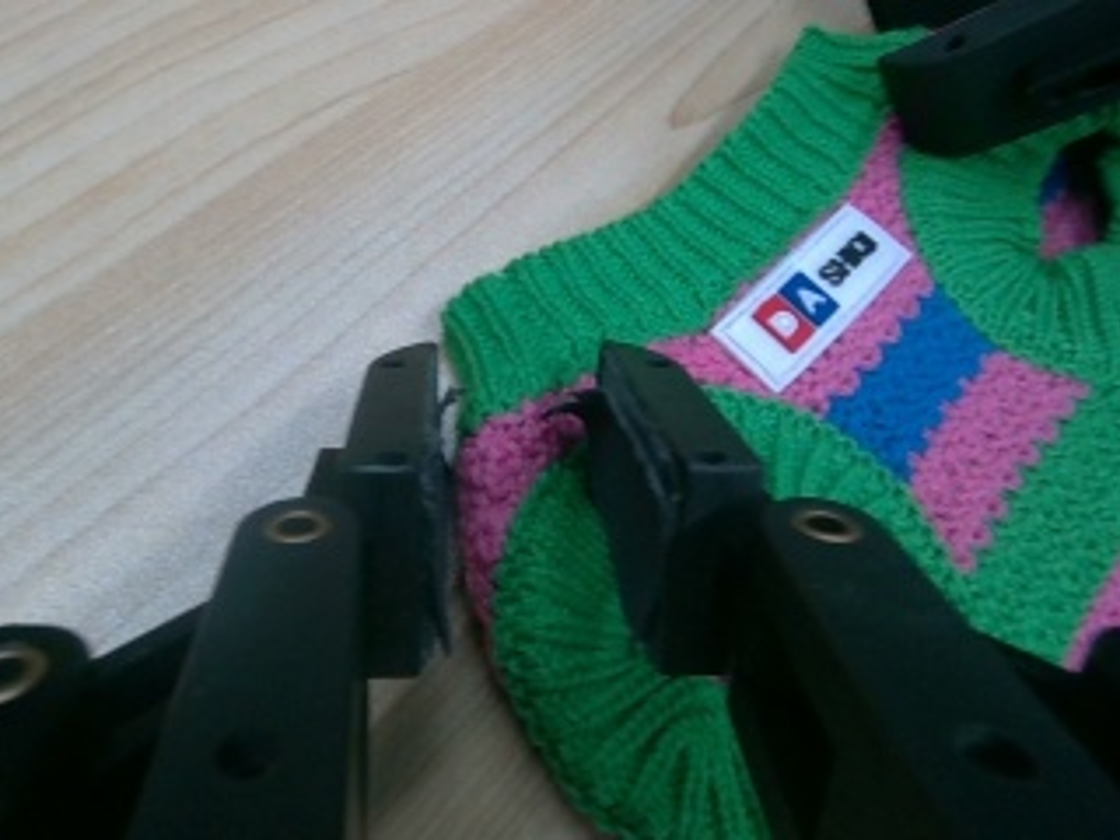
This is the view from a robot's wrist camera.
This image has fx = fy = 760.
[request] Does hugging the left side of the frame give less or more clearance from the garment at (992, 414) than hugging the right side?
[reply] More.
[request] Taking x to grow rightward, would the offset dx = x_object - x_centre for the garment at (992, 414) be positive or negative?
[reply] Positive.
